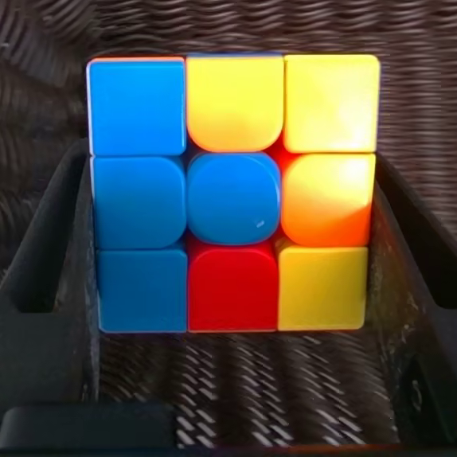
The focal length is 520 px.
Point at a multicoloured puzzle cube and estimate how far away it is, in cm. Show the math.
Pixel: (234, 135)
Edges: (93, 194), (372, 191)
Apparent span = √((372 − 93)² + (194 − 191)²) = 279 px
True span ≈ 6.1 cm
Distance from the camera = focal length × true span / apparent span = 520 × 6.1 / 279 = 11.4 cm
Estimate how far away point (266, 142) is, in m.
0.11
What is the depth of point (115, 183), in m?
0.11
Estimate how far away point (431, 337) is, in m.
0.08
